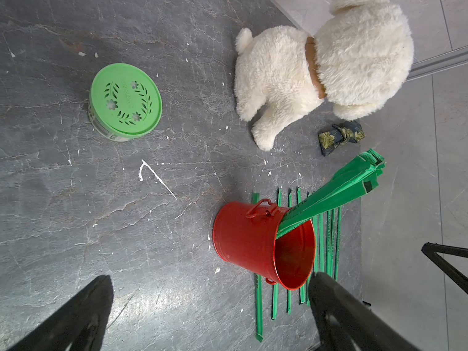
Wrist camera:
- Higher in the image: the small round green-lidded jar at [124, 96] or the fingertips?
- The small round green-lidded jar at [124, 96]
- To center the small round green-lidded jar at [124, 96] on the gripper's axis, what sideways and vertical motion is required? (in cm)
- Left by 8.5cm and up by 5.8cm
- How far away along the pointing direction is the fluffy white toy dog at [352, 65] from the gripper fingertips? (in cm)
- Roughly 22.1cm
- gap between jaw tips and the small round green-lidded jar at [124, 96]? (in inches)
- Roughly 7.1in
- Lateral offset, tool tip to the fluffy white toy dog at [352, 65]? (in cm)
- Right by 17.5cm
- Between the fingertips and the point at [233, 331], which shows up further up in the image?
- The fingertips
